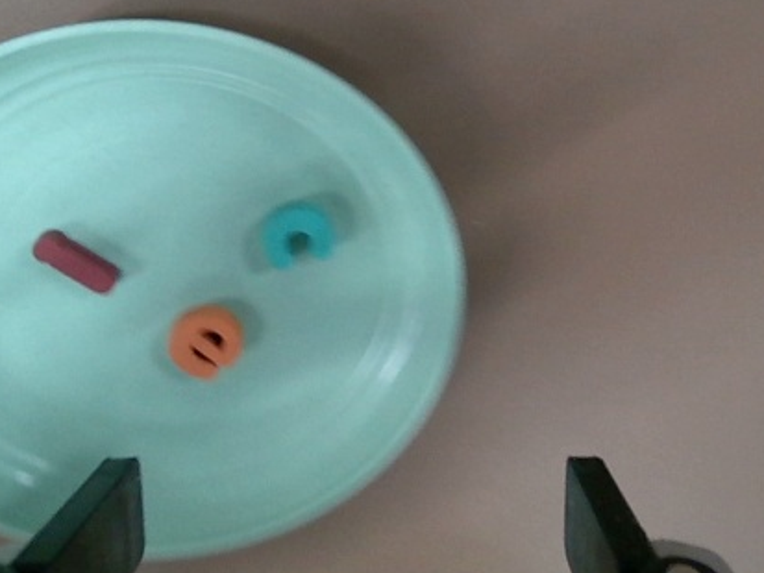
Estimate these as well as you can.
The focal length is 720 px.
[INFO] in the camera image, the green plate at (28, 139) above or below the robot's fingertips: above
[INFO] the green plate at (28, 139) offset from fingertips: left by 10.4 cm, then up by 7.6 cm, then forward by 6.1 cm
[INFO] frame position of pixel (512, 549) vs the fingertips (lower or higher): lower
